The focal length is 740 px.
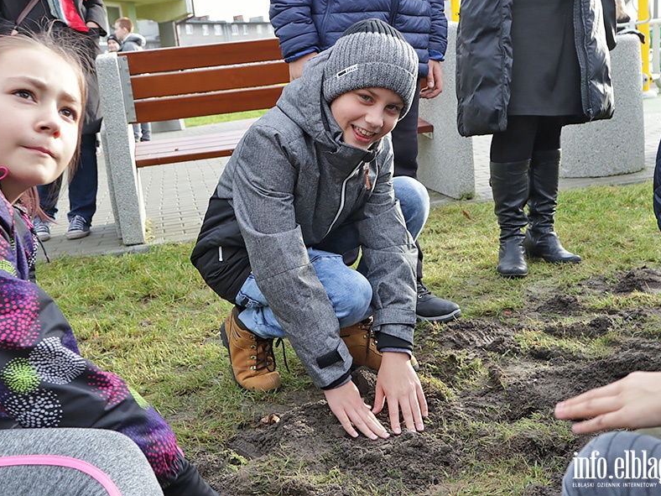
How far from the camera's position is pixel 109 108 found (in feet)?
15.6

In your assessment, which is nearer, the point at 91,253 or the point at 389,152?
the point at 389,152

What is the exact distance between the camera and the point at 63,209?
699cm

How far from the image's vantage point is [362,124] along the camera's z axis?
2.29 meters

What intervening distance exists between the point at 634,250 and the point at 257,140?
8.21ft

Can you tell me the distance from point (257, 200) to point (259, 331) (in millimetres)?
526

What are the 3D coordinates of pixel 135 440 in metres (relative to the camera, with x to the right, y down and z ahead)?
(-0.35, 0.34, 1.31)

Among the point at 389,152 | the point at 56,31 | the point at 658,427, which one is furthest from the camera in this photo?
the point at 56,31

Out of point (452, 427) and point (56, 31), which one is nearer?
point (452, 427)

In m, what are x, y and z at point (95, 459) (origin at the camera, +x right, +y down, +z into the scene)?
(-0.36, 0.33, 1.14)

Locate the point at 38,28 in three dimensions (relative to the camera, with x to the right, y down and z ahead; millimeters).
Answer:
(-1925, -1442, 4844)

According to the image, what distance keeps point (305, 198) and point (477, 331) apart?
1.00 m

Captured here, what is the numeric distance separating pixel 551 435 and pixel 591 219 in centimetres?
288

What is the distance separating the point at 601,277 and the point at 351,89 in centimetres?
192

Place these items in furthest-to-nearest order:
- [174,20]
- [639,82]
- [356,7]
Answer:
1. [174,20]
2. [639,82]
3. [356,7]

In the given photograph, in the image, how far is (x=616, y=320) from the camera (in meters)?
2.98

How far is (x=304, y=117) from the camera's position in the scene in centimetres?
234

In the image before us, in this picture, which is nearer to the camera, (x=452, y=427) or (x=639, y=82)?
(x=452, y=427)

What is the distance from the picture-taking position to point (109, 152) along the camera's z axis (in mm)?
4796

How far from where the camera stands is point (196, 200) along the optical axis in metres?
6.69

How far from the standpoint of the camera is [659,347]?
2.64 metres

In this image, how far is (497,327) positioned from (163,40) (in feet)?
74.7

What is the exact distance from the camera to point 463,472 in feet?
6.56
